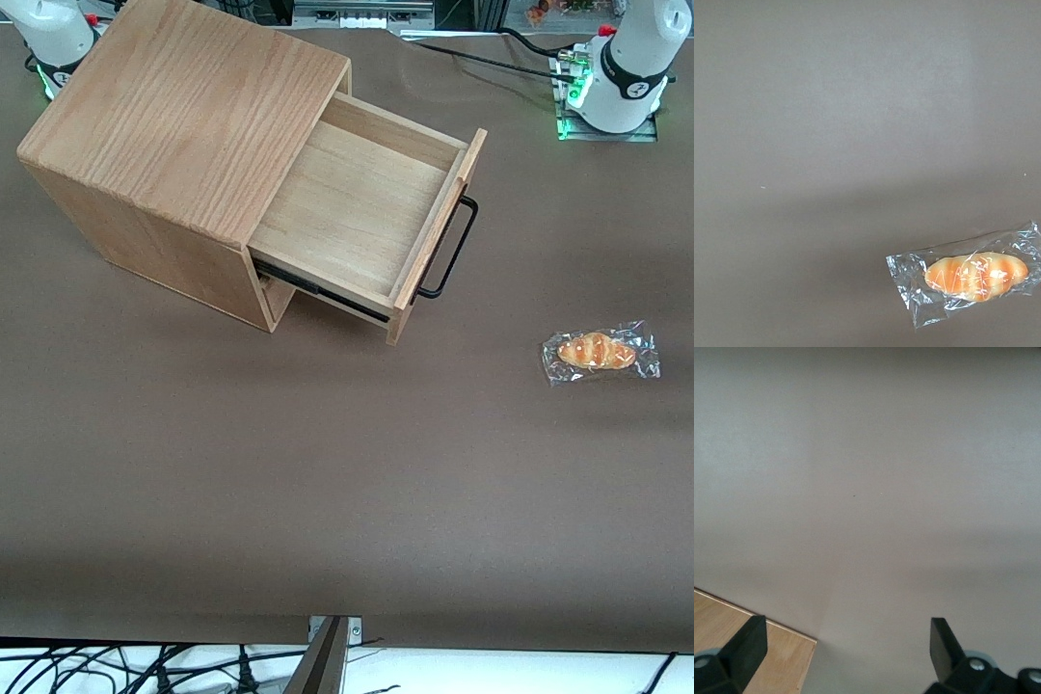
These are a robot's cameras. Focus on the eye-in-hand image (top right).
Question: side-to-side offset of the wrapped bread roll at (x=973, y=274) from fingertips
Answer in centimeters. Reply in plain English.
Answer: The off-center distance of the wrapped bread roll at (x=973, y=274) from the gripper centerline is 10.1 cm to the right.

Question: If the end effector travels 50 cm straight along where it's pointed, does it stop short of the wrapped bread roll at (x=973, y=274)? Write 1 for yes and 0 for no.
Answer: 0

